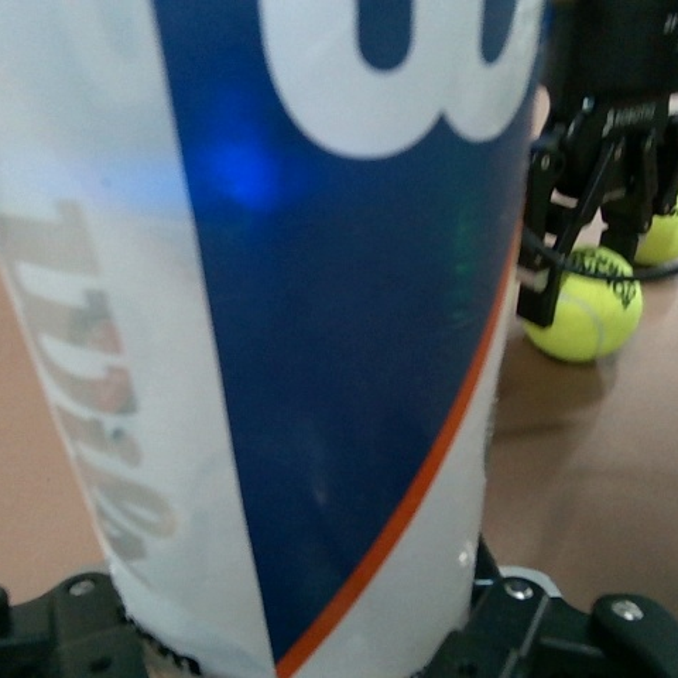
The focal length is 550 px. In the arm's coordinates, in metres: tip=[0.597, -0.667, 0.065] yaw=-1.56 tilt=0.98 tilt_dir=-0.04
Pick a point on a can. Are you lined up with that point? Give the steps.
Can: pixel (250, 204)
Going straight down, the gripper lands at: (319, 645)
Offset right in the image: about -0.008 m
Offset up in the image: about -0.038 m (measured in the arm's xy plane; from this camera angle, the point appears above the landing spot)
Image right, in the arm's axes = (cos(yaw), sin(yaw)) = (cos(-1.56), sin(-1.56)) = (0.011, -1.000)
Image up, in the arm's axes = (-sin(yaw), cos(yaw)) = (1.000, 0.011)
Move = offset right * image right + offset up * image up = -0.008 * (0.011, -1.000) + (-0.038) * (1.000, 0.011) = (-0.038, 0.008) m
New position = tip + move = (0.597, -0.667) + (-0.038, 0.008) = (0.559, -0.659) m
Distance to move = sqrt((-0.038)^2 + 0.008^2) = 0.039 m
Lined up (within 0.02 m)? 0.039 >= 0.02, so no
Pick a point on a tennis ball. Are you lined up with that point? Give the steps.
Tennis ball: pixel (599, 311)
Going straight down, the gripper lands at: (319, 645)
Offset right in the image: about 0.148 m
Offset up in the image: about 0.155 m
Image right, in the arm's axes = (cos(yaw), sin(yaw)) = (cos(-1.56), sin(-1.56)) = (0.011, -1.000)
Image up, in the arm's axes = (-sin(yaw), cos(yaw)) = (1.000, 0.011)
Move = offset right * image right + offset up * image up = 0.148 * (0.011, -1.000) + 0.155 * (1.000, 0.011) = (0.157, -0.146) m
New position = tip + move = (0.597, -0.667) + (0.157, -0.146) = (0.754, -0.813) m
Distance to move = sqrt(0.157^2 + (-0.146)^2) = 0.214 m
Lined up (within 0.02 m)? 0.214 >= 0.02, so no
